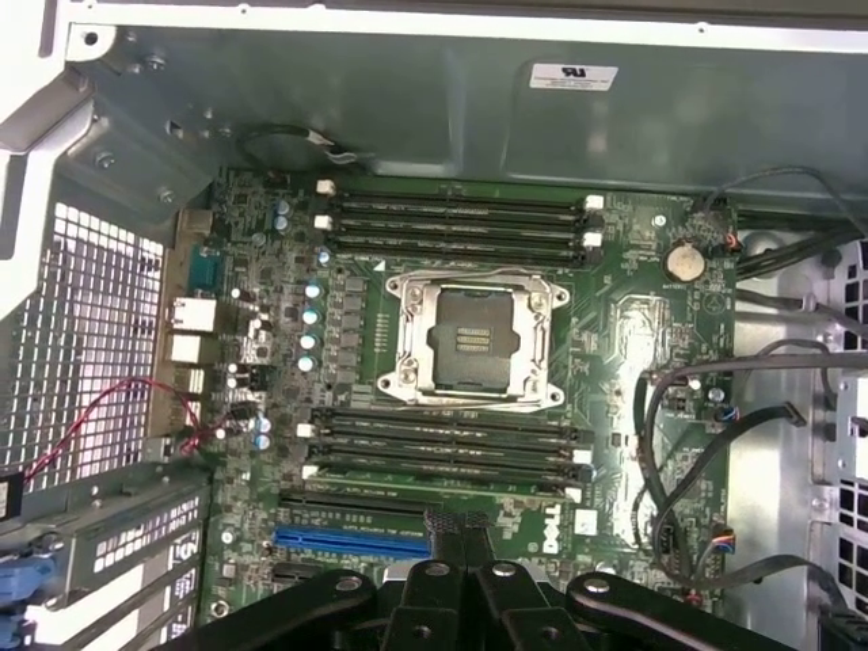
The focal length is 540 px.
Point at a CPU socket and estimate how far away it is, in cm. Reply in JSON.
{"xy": [475, 331], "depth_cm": 29.9}
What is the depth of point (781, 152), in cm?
24.1
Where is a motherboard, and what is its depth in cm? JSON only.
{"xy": [421, 346], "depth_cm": 29.6}
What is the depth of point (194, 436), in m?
0.300
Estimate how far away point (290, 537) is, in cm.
29.3
